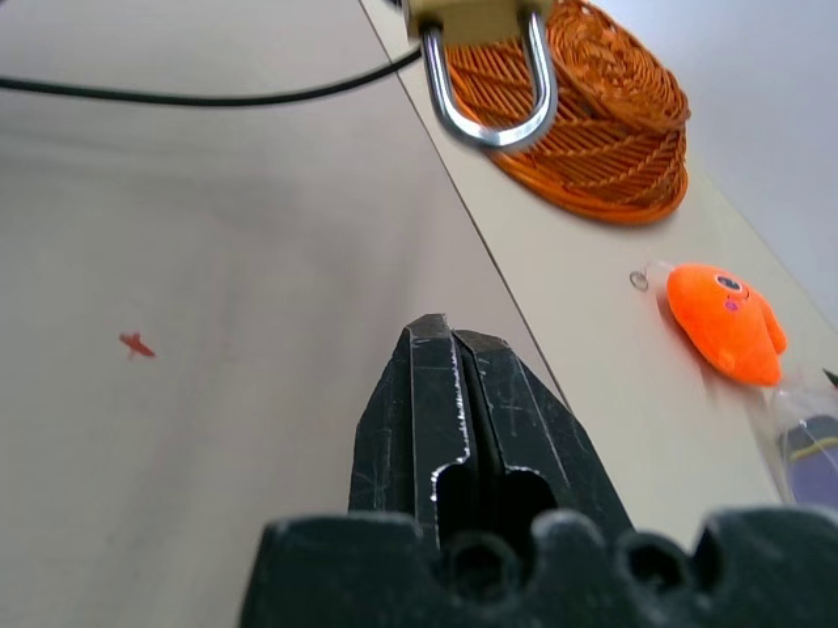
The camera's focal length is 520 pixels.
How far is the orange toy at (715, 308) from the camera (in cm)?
36.9
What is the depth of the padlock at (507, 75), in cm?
12.3
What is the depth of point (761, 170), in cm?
56.8
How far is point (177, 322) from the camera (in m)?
0.225
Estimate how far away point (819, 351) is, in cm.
47.9
